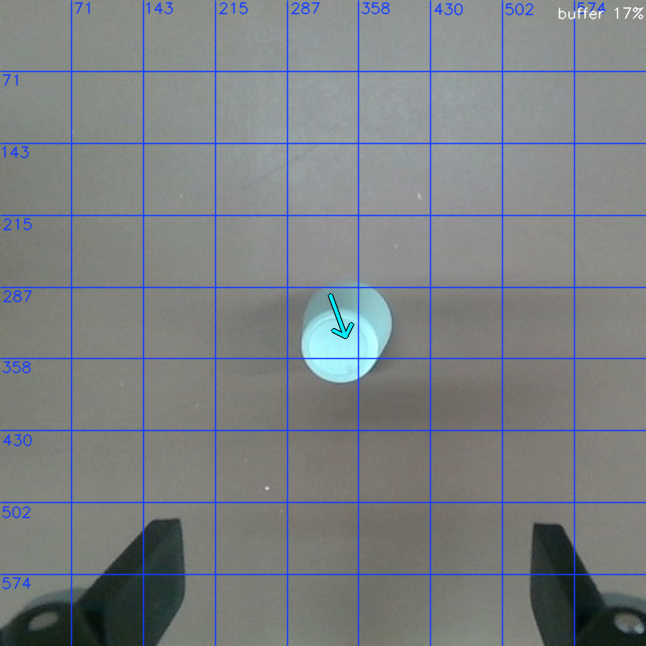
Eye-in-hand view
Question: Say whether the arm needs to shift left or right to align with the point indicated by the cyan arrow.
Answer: Left

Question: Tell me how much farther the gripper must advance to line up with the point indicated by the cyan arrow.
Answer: About 27.3 cm

